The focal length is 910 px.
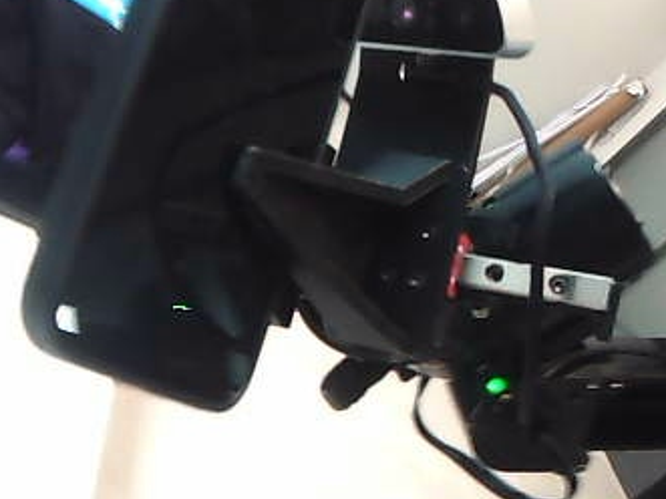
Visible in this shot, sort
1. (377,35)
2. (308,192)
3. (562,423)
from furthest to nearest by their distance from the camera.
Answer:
1. (562,423)
2. (377,35)
3. (308,192)

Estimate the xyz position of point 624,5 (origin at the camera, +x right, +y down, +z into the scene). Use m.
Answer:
(1.389, -1.161, 4.357)

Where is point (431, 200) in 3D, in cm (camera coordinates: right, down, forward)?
(3.1, -1.5, 28.5)

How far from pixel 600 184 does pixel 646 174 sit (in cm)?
432.3

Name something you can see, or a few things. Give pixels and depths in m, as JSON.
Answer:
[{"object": "phone", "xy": [210, 105], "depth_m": 0.225}]

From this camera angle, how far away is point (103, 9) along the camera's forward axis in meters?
1.101

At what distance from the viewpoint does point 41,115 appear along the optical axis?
2.783 feet

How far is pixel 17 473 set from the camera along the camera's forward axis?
0.574 meters

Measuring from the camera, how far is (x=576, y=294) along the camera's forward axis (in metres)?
0.334

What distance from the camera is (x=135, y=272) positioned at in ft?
0.684

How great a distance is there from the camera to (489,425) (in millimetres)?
385

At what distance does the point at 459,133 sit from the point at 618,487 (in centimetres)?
380.2

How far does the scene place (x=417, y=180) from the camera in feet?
0.927

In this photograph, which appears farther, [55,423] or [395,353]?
[55,423]

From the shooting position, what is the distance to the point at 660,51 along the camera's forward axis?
4571mm

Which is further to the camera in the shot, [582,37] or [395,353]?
[582,37]

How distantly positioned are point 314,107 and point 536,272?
109mm

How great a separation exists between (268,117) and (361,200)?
3.8 cm
